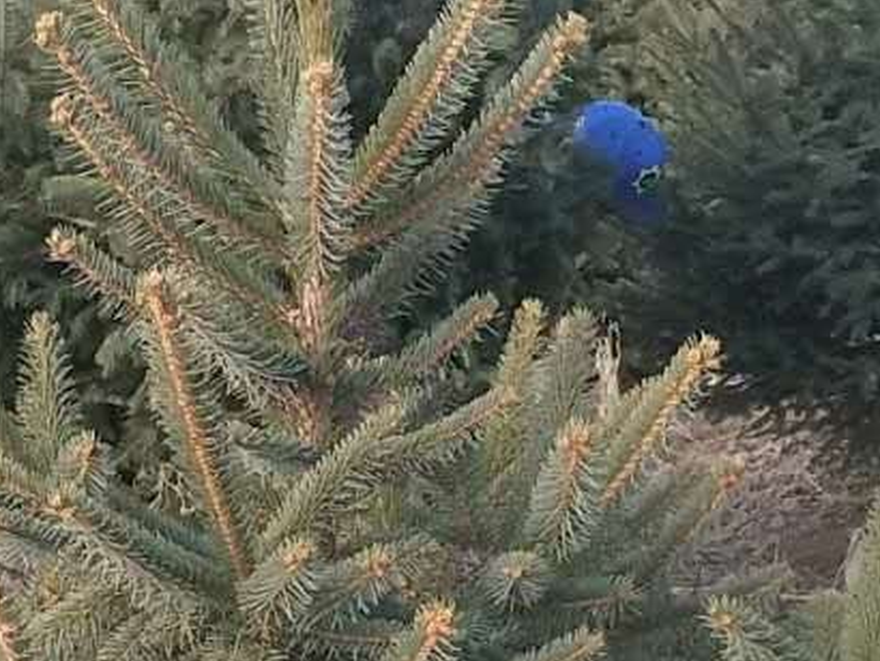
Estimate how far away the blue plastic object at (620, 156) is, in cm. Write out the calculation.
Opposite edges: (578, 109), (656, 197)
Real size ~ 31.2 cm
Apparent size = sqrt((656 - 578)**2 + (197 - 109)**2) = 118 px
Focal length ~ 2530 px
Distance = focal length * real size / apparent size = 2530 * 31.2 / 118 = 668.9 cm
